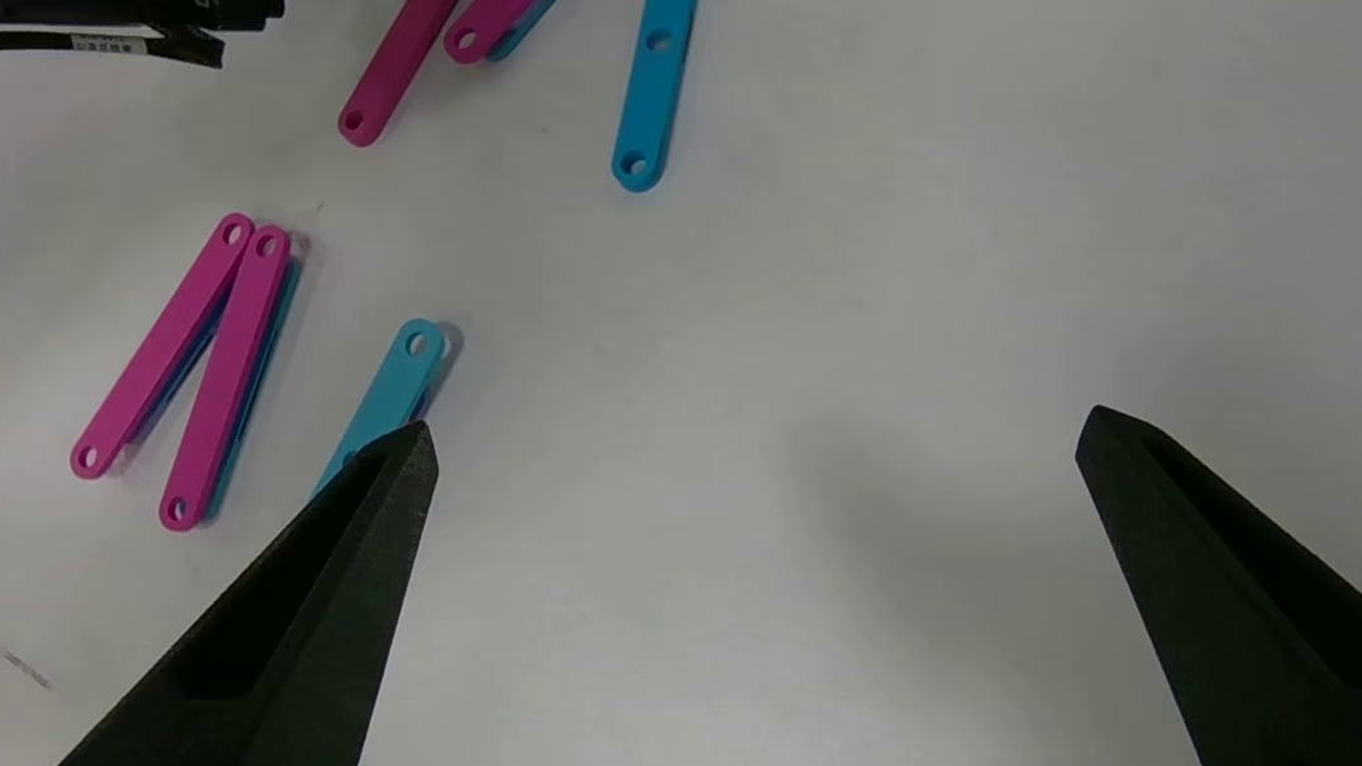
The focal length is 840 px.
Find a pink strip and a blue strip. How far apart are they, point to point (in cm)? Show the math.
Pink strip: pixel (178, 327), depth ~ 34.8 cm
Blue strip: pixel (638, 131), depth ~ 30.6 cm
Difference across the image ~ 20.4 cm
Depth difference = 34.8 - 30.6 = 4.2 cm
Straight-line distance = sqrt(difference across the image**2 + depth difference**2) = sqrt(20.4**2 + 4.2**2) = 20.8 cm
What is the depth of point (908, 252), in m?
0.278
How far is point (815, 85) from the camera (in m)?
0.299
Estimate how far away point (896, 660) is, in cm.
25.2
